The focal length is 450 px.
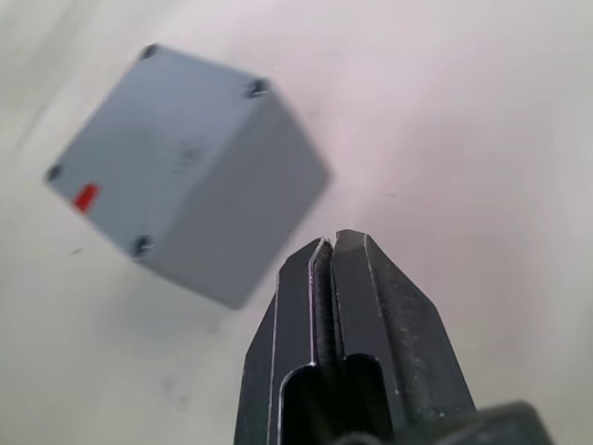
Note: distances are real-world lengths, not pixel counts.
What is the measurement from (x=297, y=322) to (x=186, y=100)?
0.323 ft

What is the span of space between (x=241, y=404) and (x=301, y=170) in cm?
11.0

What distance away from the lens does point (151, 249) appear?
12.6 centimetres

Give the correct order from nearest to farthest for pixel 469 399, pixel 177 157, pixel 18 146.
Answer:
pixel 469 399, pixel 177 157, pixel 18 146

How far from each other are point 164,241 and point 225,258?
0.087 ft

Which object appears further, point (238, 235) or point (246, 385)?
point (238, 235)

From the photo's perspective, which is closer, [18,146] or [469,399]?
[469,399]

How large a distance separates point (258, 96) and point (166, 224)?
0.155 ft

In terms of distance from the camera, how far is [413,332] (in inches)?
2.53

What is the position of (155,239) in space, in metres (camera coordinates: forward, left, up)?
(0.126, 0.039, -0.005)

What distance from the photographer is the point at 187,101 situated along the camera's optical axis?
14.4 centimetres

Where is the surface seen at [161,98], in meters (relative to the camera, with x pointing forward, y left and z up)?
(0.148, 0.044, 0.041)

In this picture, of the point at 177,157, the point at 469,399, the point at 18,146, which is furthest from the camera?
the point at 18,146

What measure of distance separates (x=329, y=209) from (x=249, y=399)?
119mm

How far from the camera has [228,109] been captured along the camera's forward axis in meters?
0.14

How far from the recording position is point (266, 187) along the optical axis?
154 millimetres

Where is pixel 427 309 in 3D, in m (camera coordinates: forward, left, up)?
(0.071, -0.021, -0.014)

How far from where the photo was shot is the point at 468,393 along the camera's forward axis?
2.32 inches

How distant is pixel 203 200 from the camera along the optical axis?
0.437ft

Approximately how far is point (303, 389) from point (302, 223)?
114mm

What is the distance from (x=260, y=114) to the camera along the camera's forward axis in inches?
5.46

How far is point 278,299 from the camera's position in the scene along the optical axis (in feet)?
0.26

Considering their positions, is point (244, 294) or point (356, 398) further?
point (244, 294)
